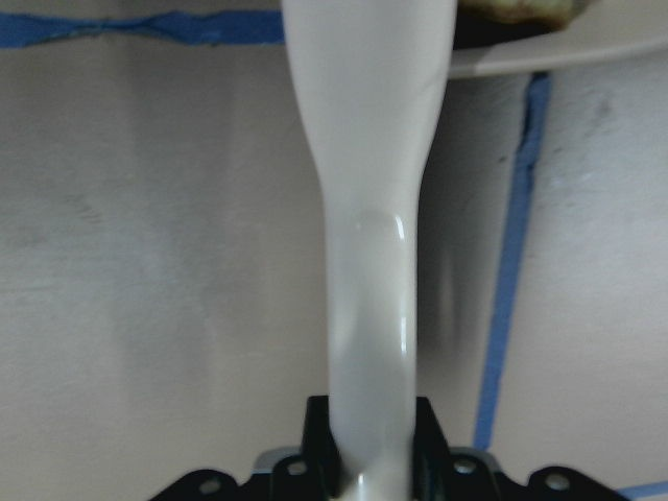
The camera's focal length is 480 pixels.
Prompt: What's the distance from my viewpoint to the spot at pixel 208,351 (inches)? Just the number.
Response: 8.4

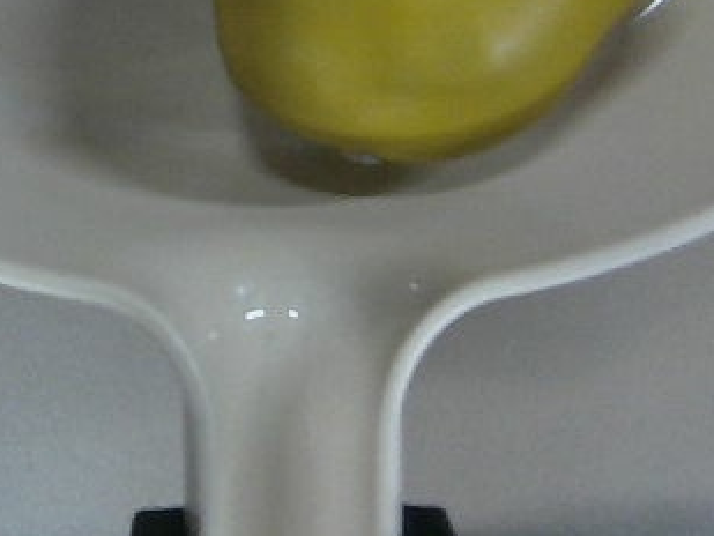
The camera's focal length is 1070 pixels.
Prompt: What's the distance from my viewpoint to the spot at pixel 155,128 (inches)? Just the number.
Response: 7.4

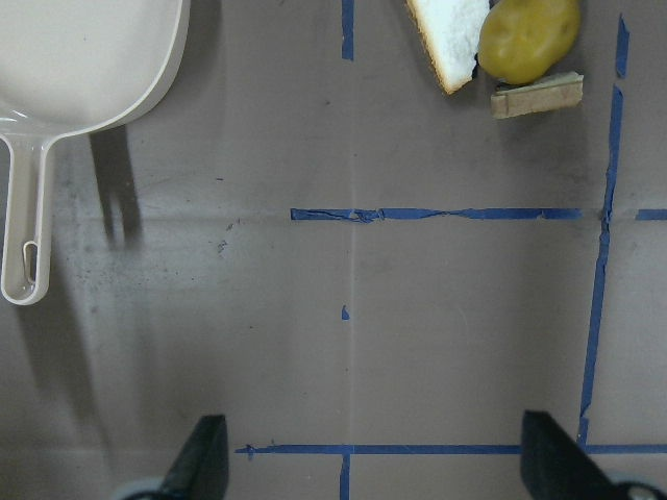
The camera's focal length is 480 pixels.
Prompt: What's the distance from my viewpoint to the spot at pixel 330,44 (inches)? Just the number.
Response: 16.5

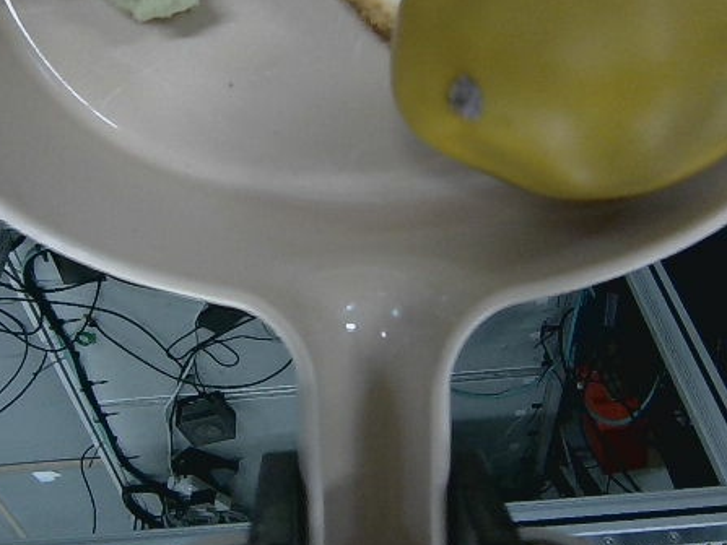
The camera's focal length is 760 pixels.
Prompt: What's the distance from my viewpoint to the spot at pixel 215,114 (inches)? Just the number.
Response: 7.5

